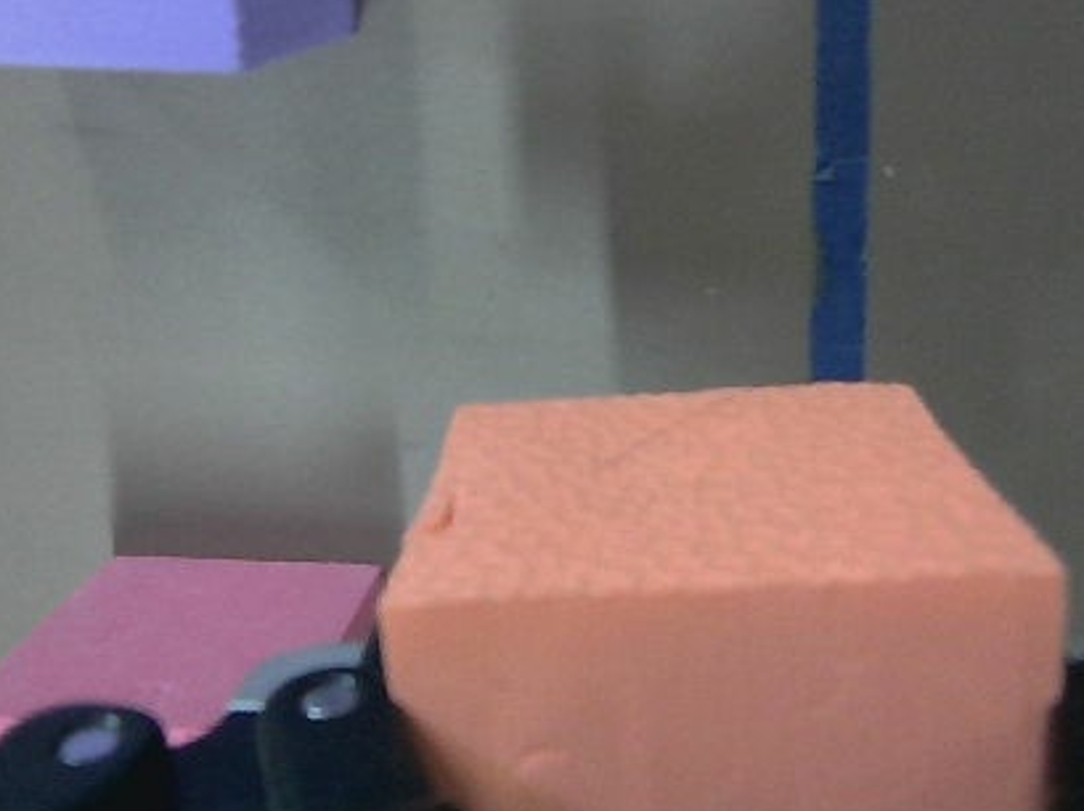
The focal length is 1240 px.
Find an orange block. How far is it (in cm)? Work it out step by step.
Location: (727, 645)
Edges: (385, 648), (1061, 648)
Span in the image = 1061 - 385 = 676 px
Physical span ~ 5.9 cm
Distance from the camera = focal length * physical span / span in the image = 1240 * 5.9 / 676 = 10.8 cm
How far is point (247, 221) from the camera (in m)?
0.24
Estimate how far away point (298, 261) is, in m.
0.24
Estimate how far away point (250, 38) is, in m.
0.18
